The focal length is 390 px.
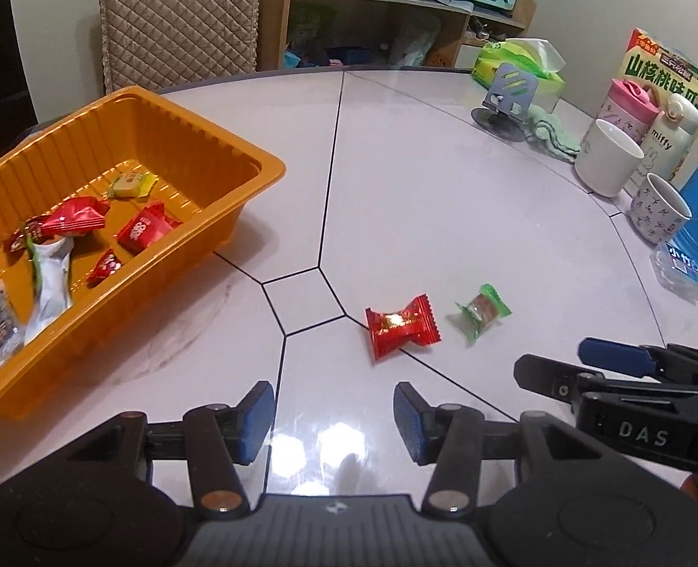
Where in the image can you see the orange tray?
(242, 211)

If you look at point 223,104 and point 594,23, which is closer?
point 223,104

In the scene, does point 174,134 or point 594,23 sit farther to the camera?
point 594,23

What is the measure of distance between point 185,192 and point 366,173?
172 millimetres

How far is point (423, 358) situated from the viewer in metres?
0.257

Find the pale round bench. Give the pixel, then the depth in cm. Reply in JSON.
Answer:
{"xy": [450, 185], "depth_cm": 38.6}

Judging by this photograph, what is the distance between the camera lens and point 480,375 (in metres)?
0.257

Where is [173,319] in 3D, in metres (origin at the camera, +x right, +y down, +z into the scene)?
(-0.118, 0.024, 0.241)

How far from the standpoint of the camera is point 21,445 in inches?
6.39

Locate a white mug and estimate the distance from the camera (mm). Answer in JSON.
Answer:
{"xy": [609, 159], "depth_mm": 406}

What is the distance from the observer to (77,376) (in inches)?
7.92

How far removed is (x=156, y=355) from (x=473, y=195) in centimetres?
32.9

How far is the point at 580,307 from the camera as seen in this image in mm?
315

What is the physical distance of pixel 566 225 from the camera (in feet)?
1.276

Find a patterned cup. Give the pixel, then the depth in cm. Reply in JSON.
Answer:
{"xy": [658, 211], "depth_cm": 37.6}

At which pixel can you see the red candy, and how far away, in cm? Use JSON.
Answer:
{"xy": [401, 328], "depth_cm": 24.5}

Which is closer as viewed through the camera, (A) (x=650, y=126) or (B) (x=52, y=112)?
(A) (x=650, y=126)

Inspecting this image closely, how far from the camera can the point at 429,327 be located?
0.253 m

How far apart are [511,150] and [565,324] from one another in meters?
0.275

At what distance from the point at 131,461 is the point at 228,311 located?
19.0 cm

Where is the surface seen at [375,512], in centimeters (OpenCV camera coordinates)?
(0.5, 3.8, 5.7)

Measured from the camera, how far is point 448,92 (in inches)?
21.75
